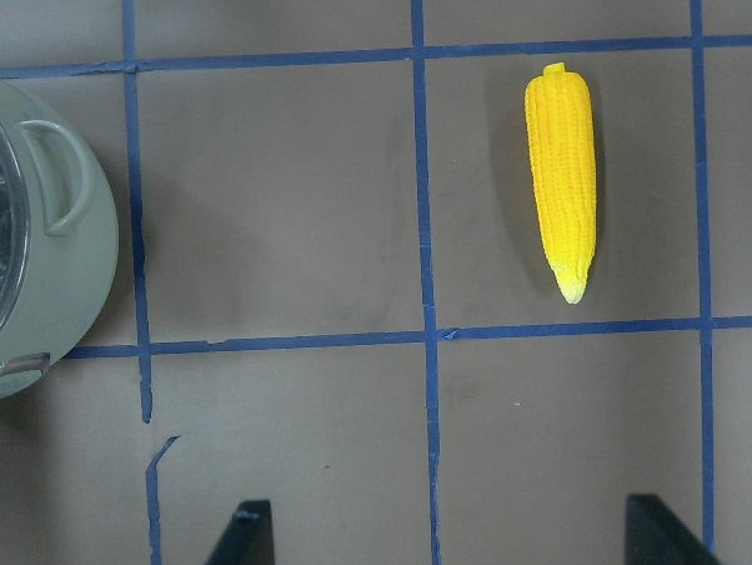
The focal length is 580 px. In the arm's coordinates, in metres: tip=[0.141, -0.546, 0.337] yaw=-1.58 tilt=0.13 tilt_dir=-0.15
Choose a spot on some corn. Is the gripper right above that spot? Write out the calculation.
Corn: at (564, 188)
Going straight down, the gripper lands at: (414, 378)
Error right in the picture ≈ 0.119 m
Error up in the picture ≈ 0.148 m
Picture right, in the arm's axes = (cos(yaw), sin(yaw)) = (cos(-1.58), sin(-1.58)) = (-0.009, -1.000)
Picture up, in the arm's axes = (-sin(yaw), cos(yaw)) = (1.000, -0.009)
Move = error right × picture right + error up × picture up = 0.119 × (-0.009, -1.000) + 0.148 × (1.000, -0.009) = (0.147, -0.120) m
Target = tip + move = (0.141, -0.546) + (0.147, -0.120) = (0.288, -0.666) m
Length of the move = √(0.147² + (-0.120)²) = 0.190 m
Lined up (within 0.02 m)? 0.190 ≥ 0.02, so no
